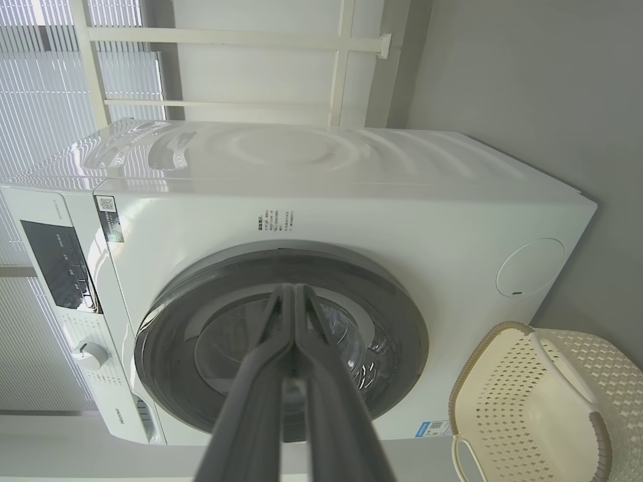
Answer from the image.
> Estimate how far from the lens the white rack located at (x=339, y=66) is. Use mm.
Approximately 1004mm.
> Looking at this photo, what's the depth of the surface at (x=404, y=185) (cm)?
I'd estimate 45.1cm.
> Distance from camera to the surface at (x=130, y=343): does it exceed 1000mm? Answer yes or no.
No
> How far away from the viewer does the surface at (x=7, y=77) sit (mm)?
Close to 887mm.
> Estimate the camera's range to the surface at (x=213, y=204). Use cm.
That's 38.9cm.
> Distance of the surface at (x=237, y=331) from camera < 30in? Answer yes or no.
Yes
